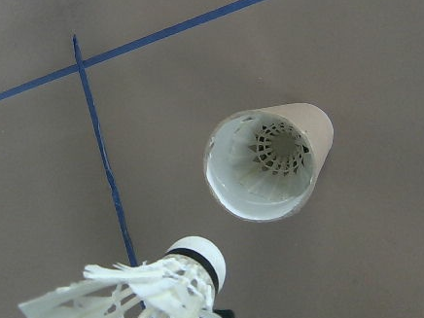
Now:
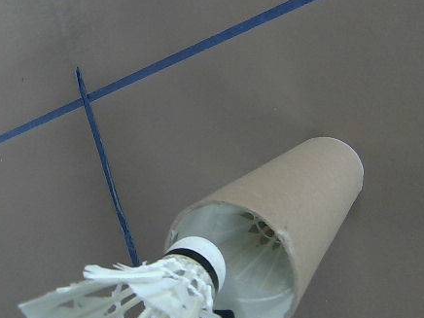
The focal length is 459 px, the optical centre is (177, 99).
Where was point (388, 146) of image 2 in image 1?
[353, 111]
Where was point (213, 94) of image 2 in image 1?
[204, 64]
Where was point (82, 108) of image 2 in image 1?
[76, 73]
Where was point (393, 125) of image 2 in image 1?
[358, 94]
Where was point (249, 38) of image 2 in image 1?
[240, 16]
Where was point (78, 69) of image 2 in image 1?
[75, 36]
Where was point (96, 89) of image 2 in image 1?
[93, 56]
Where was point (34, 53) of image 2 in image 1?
[30, 20]
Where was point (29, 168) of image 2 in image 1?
[17, 130]
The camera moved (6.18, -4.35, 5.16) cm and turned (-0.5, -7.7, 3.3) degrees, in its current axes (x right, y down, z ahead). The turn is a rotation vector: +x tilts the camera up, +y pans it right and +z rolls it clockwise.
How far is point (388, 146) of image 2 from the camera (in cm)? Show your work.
Match in image 1: (353, 111)
Lens distortion: small
Corrected for the turn = (353, 111) rotated by (0.5, 7.7, -3.3) degrees = (428, 95)
Disparity in y = 95 - 146 = -51 px
Pixels from centre = 95 - 99 = -4 px
Depth = (focal length · move down - pixels from centre · move ahead) / disparity = (459 · (-4.35) - (-4) · 5.16) / (-51) = (-1996.65 - (-20.64)) / (-51) = -1976.01 / (-51) = 38.7 cm
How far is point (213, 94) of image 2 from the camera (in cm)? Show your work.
Match in image 1: (204, 64)
Lens distortion: small
Corrected for the turn = (204, 64) rotated by (0.5, 7.7, -3.3) degrees = (265, 56)
Disparity in x = 265 - 213 = 52 px
Pixels from centre = 265 - 177 = 88 px
Depth = (focal length · move right - pixels from centre · move ahead) / disparity = (459 · 6.18 - 88 · 5.16) / 52 = (2836.62 - 454.08) / 52 = 2382.54 / 52 = 45.8 cm
